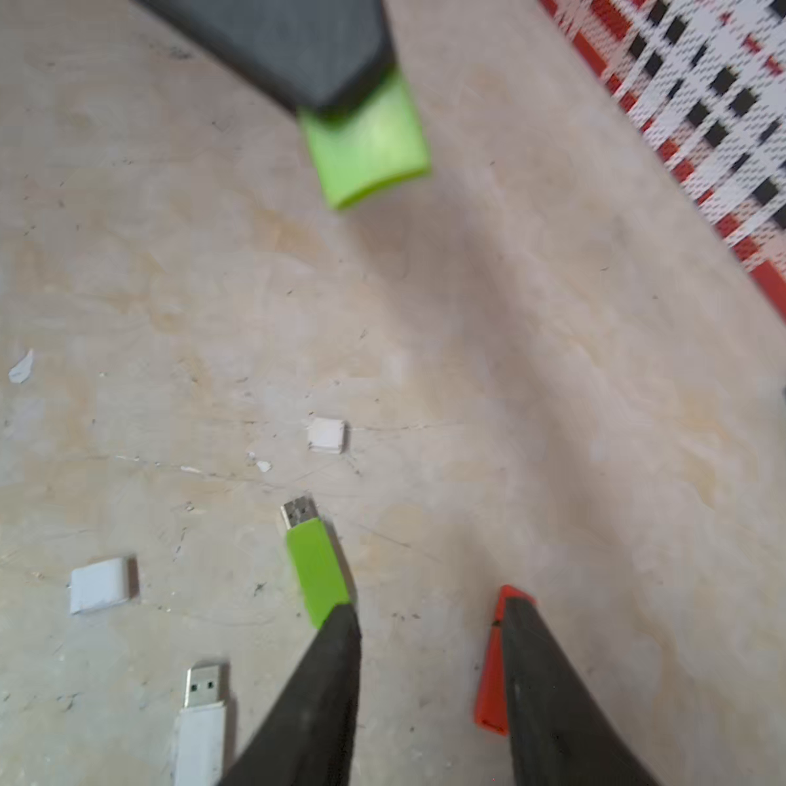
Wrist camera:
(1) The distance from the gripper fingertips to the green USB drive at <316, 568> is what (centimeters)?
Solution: Roughly 12.1 cm.
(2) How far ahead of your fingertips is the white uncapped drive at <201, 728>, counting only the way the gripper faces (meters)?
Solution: Roughly 0.033 m.
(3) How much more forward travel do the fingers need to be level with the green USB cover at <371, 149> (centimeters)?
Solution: Roughly 1.5 cm.
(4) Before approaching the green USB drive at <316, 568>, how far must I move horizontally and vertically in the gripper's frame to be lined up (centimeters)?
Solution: Left by 5.2 cm, down by 7.1 cm.
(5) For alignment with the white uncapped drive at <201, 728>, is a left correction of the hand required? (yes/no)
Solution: Yes.
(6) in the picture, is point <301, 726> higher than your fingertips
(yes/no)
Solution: No.
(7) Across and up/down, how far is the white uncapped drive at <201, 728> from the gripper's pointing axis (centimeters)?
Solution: Left by 8.7 cm, down by 9.6 cm.
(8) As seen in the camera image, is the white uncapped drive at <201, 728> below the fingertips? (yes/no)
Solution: Yes.
